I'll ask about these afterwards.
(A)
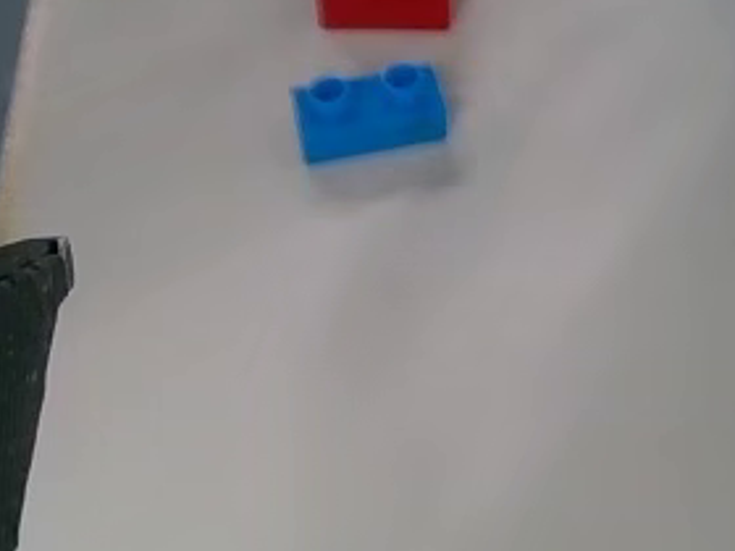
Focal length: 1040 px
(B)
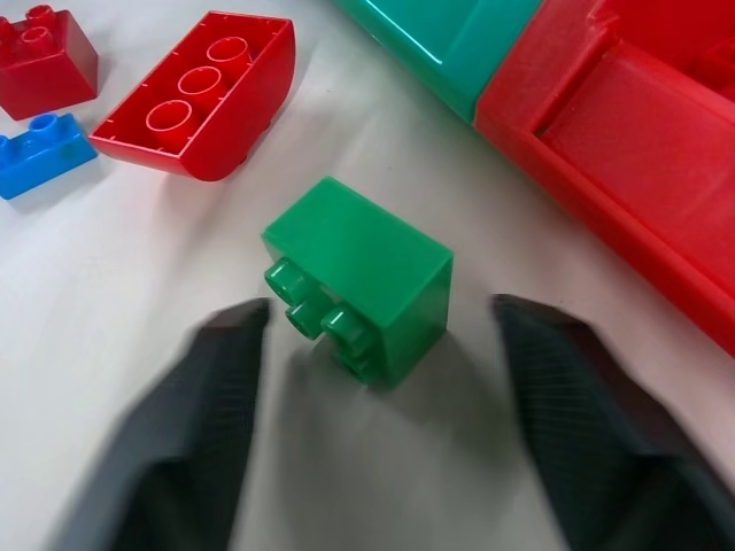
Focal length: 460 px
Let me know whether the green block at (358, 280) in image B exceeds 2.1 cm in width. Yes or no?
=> Yes.
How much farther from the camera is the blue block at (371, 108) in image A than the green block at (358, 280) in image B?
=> 13.4 cm.
